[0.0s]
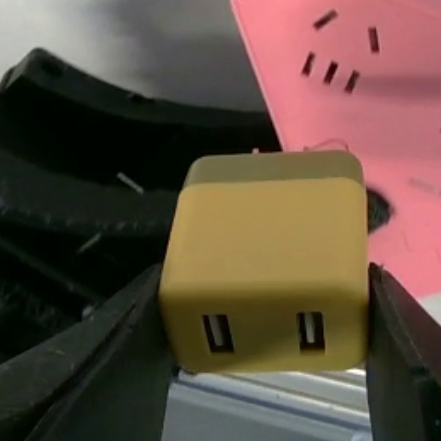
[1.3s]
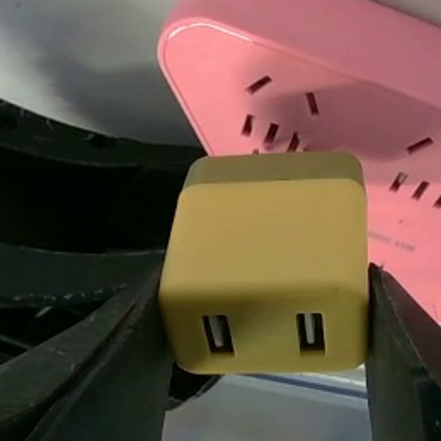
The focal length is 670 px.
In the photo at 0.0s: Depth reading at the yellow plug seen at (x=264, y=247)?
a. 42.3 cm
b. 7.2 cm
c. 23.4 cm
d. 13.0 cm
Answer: d. 13.0 cm
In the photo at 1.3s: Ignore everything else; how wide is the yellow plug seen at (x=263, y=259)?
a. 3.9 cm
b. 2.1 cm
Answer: a. 3.9 cm
